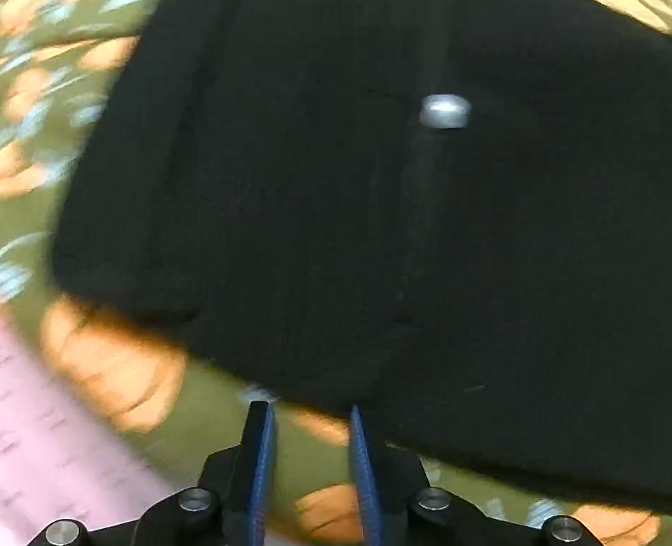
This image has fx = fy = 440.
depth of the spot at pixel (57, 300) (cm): 12.4
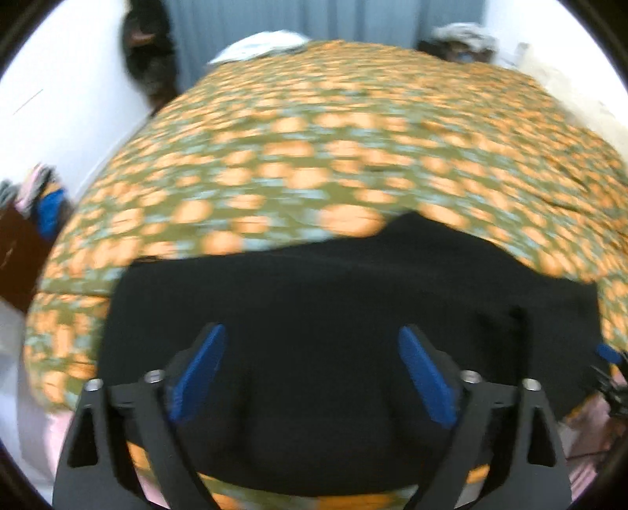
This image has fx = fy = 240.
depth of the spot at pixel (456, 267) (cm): 20.8
